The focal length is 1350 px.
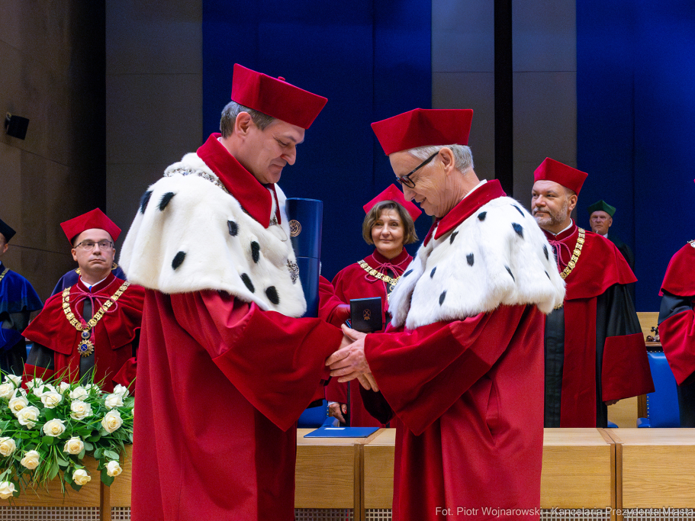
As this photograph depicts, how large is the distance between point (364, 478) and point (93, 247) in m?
4.80

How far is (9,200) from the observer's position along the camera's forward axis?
14.8 metres

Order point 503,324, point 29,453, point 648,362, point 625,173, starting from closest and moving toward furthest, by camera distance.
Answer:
1. point 503,324
2. point 29,453
3. point 648,362
4. point 625,173

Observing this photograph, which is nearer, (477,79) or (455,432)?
(455,432)

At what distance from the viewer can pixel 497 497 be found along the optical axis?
357 centimetres

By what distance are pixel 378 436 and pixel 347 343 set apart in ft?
3.09

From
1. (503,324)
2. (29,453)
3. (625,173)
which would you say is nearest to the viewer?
(503,324)

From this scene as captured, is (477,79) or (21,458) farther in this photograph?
(477,79)

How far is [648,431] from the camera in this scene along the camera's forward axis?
5.07 meters

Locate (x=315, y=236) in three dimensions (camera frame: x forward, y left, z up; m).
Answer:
(4.63, 0.11, 0.08)

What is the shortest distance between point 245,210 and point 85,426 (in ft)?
3.71

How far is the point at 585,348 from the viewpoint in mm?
7947

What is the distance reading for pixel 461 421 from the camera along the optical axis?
3.74 metres

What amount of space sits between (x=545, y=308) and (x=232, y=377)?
87cm

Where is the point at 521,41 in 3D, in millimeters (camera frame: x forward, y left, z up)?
(17046, -2192, 2759)

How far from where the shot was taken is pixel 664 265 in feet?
53.9

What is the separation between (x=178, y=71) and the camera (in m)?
17.5

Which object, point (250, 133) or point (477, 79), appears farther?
point (477, 79)

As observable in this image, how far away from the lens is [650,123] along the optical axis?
54.7 ft

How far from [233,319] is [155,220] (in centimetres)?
37

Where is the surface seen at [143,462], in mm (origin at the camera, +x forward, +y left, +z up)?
(3831, 576, -571)

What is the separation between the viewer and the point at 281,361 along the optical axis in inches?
147

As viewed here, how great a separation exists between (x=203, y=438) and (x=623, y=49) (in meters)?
14.0
